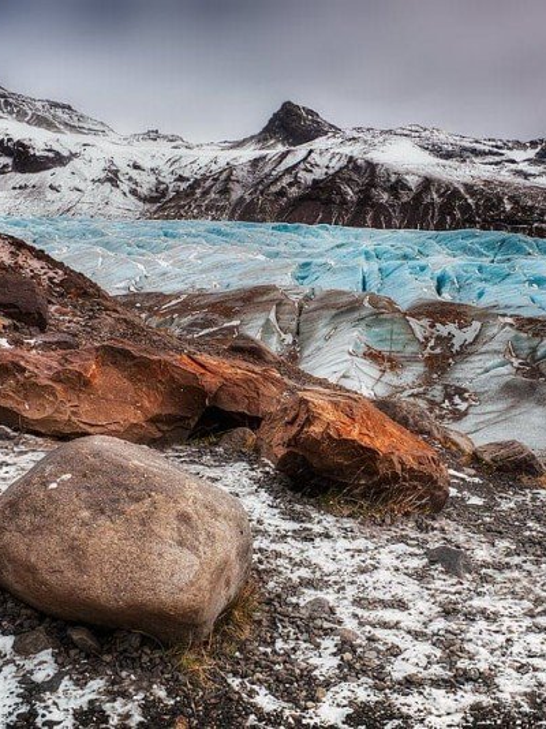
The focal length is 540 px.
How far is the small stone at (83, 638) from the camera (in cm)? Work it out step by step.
Endpoints: (70, 626), (98, 653)
True size: about 26.0 cm
Apparent size = sqrt((98 - 70)^2 + (653 - 626)^2) = 39 px
Depth = focal length * true size / apparent size = 540 * 26.0 / 39 = 360.0 cm
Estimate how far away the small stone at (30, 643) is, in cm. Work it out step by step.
Endpoints: (13, 650), (50, 636)
True size: about 26.4 cm
Apparent size = sqrt((50 - 13)^2 + (650 - 636)^2) = 40 px
Depth = focal length * true size / apparent size = 540 * 26.4 / 40 = 356.4 cm
